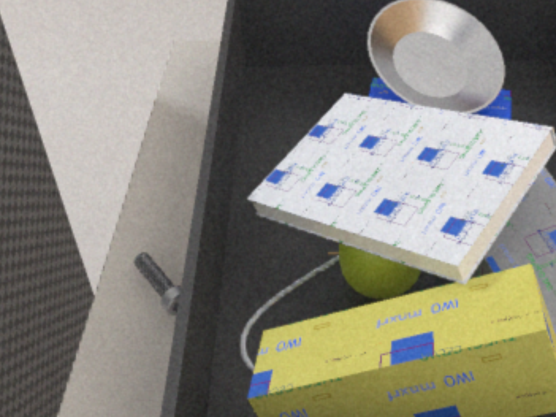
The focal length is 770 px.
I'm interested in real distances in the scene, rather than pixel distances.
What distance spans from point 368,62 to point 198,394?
0.502 m

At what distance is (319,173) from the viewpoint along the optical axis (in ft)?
2.151

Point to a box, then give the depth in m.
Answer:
(409,368), 0.501 m

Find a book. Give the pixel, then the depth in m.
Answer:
(407, 181), 0.602 m

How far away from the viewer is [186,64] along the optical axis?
976 mm

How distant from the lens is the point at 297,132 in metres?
0.867

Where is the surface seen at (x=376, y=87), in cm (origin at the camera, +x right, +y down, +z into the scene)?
(10.4, -12.8, 80.6)

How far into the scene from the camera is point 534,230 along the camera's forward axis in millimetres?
608

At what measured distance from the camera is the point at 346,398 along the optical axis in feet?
1.718

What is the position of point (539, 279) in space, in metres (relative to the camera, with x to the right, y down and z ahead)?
(0.199, 0.054, 0.583)

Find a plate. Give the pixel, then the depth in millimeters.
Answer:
(436, 54), 802 millimeters

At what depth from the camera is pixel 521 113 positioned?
0.867m

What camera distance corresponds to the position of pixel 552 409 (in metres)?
0.504

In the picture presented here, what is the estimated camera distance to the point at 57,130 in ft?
6.306

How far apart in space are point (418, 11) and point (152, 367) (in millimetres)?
447

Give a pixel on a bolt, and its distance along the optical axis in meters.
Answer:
(159, 283), 0.713 meters
